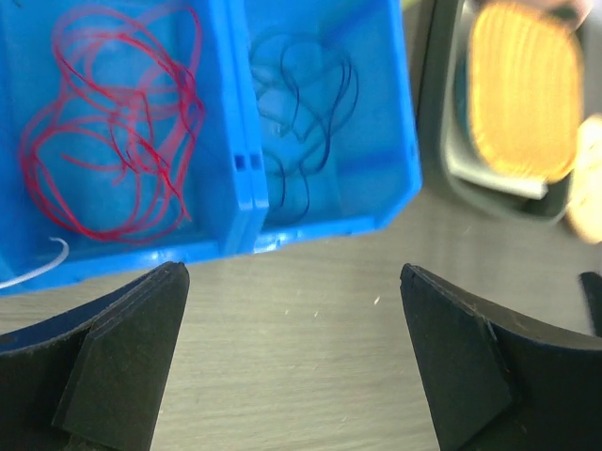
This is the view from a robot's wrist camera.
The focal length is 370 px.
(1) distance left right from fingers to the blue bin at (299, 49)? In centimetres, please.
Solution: right: 0.3
